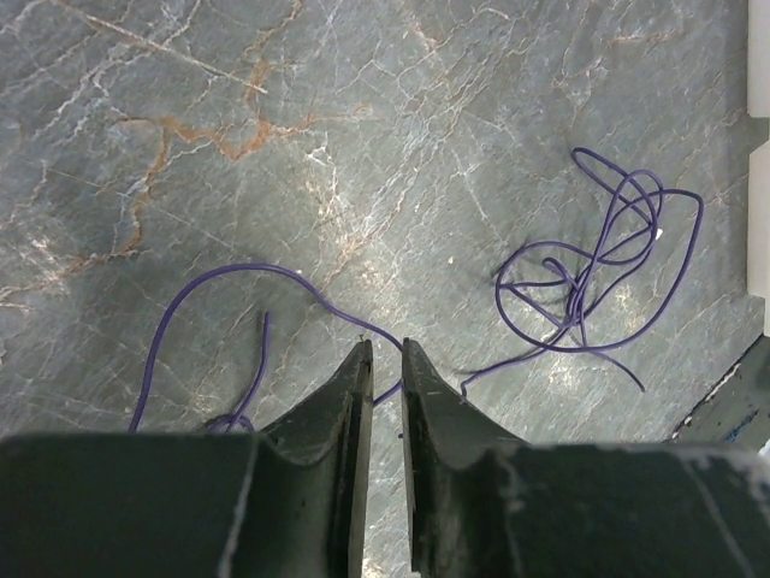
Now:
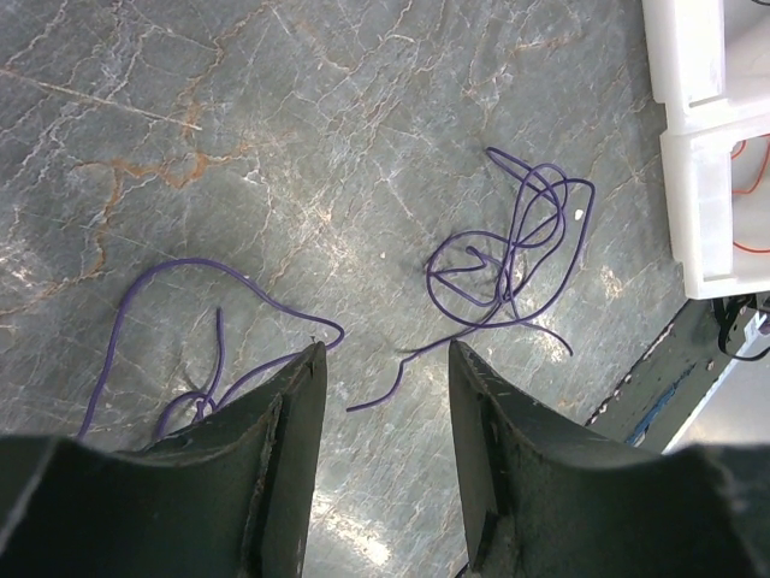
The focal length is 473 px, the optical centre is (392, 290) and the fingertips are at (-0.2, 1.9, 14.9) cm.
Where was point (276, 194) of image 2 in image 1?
[342, 178]
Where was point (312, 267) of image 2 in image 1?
[373, 267]
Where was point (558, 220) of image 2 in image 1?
[649, 236]
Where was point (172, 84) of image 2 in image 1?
[240, 36]
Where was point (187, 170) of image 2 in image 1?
[245, 139]
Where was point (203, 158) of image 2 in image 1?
[266, 127]
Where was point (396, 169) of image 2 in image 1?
[475, 162]
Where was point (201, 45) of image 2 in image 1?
out of view
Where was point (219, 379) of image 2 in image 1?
[257, 389]
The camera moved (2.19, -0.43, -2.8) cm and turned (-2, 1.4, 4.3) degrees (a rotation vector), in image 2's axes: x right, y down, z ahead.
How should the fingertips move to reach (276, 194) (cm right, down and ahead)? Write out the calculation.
Match in image 1: (342, 178)
Lens distortion: small
Corrected for the turn = (342, 178) rotated by (2, -1.4, -4.3) degrees = (321, 165)
Parallax in x = 321 - 276 = 45 px
Pixels from centre = 321 - 392 = -71 px
Depth = (focal length * move right - pixels from centre * move ahead) / parallax = (473 * 2.19 - (-71) * (-2.8)) / 45 = (1035.87 - 198.8) / 45 = 837.07 / 45 = 18.6 cm
Right of the camera = (x - centre x) * depth / focal length = (276 - 392) * 18.6 / 473 = -4.6 cm
Down from the camera = (y - centre y) * depth / focal length = (194 - 290) * 18.6 / 473 = -3.8 cm
Offset = (right, down, depth) - fingertips = (-4.6, -3.8, 18.6) - (-0.2, 1.9, 14.9) = (-4.4, -5.7, 3.7) cm
Between the fingers? no
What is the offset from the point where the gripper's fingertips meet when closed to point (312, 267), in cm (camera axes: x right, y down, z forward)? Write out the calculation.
Match in image 1: (373, 267)
Lens distortion: small
Corrected for the turn = (373, 267) rotated by (2, -1.4, -4.3) degrees = (359, 252)
Parallax in x = 359 - 312 = 47 px
Pixels from centre = 359 - 392 = -33 px
Depth = (focal length * move right - pixels from centre * move ahead) / parallax = (473 * 2.19 - (-33) * (-2.8)) / 47 = (1035.87 - 92.4) / 47 = 943.47 / 47 = 20.1 cm
Right of the camera = (x - centre x) * depth / focal length = (312 - 392) * 20.1 / 473 = -3.4 cm
Down from the camera = (y - centre y) * depth / focal length = (267 - 290) * 20.1 / 473 = -1.0 cm
Offset = (right, down, depth) - fingertips = (-3.4, -1.0, 20.1) - (-0.2, 1.9, 14.9) = (-3.2, -2.9, 5.2) cm
Between the fingers? no
